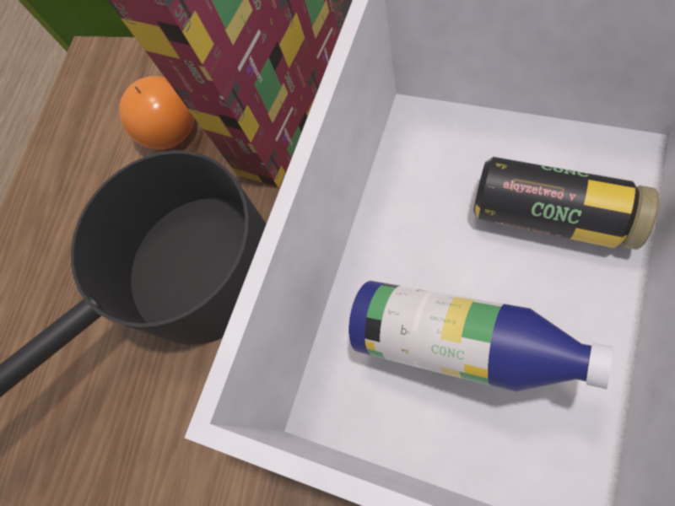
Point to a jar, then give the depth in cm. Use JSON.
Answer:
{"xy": [566, 203], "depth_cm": 43.8}

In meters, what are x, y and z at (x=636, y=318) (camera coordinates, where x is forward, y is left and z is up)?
(0.450, -0.261, -0.057)

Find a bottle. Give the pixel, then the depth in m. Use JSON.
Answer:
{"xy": [471, 339], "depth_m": 0.374}

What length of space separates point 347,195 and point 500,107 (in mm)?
199

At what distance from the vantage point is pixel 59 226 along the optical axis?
0.600m

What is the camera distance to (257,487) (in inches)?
18.13

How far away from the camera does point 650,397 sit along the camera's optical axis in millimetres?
386

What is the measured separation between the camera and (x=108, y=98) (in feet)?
2.155

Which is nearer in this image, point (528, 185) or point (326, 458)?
point (326, 458)

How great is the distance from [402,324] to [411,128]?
0.816 ft

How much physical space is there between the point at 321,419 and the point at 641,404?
0.862 ft

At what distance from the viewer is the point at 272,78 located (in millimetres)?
481

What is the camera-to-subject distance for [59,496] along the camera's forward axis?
49.0 centimetres

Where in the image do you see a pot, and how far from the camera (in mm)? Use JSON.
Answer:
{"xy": [155, 256], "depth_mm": 558}

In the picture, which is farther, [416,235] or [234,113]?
[416,235]

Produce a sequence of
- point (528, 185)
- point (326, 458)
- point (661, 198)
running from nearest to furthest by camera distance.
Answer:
point (326, 458), point (528, 185), point (661, 198)

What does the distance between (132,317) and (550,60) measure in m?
0.461

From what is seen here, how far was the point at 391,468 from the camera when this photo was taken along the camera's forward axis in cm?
44.3

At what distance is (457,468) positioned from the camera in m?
0.434

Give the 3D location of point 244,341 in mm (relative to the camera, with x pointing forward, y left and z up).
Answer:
(337, 61, -58)
